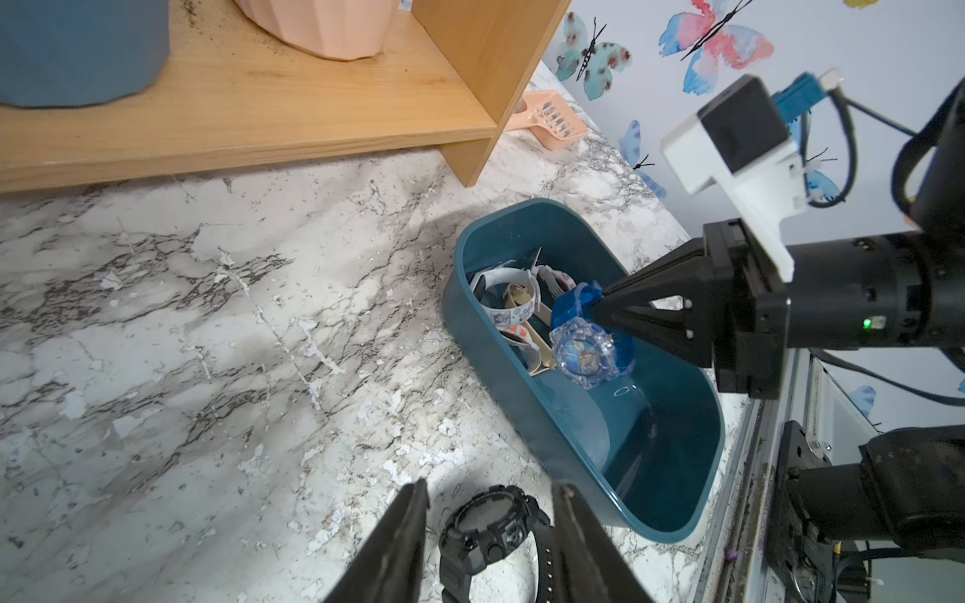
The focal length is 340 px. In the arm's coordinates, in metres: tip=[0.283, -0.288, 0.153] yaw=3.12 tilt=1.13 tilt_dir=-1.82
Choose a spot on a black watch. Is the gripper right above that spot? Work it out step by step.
Black watch: pixel (487, 528)
Going straight down, the gripper lands at: (385, 529)
Gap right in the image: about 0.045 m
Gap up in the image: about -0.001 m
Image right, in the arm's axes = (cos(yaw), sin(yaw)) = (cos(3.12), sin(3.12)) = (-1.000, 0.022)
Image up, in the arm's axes = (-sin(yaw), cos(yaw)) = (-0.022, -1.000)
Move = gap right * image right + gap up * image up = 0.045 * (-1.000, 0.022) + (-0.001) * (-0.022, -1.000) = (-0.045, 0.002) m
New position = tip + move = (0.283, -0.288) + (-0.045, 0.002) = (0.238, -0.286) m
Distance to move = sqrt((-0.045)^2 + 0.002^2) = 0.045 m
Lined up (within 0.02 m)? 0.045 >= 0.02, so no
